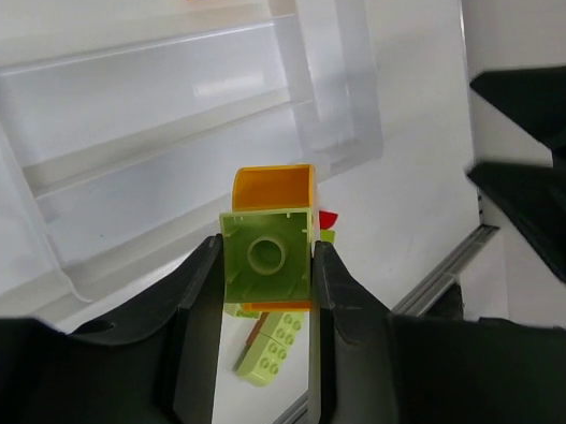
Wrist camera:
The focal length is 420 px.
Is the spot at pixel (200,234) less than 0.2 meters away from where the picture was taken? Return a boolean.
false

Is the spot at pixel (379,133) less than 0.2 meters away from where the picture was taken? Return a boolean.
false

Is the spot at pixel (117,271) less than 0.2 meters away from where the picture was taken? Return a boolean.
false

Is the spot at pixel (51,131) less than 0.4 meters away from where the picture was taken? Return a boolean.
true

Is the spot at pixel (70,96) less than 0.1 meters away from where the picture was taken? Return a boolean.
false

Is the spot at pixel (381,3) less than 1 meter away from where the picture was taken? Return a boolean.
true

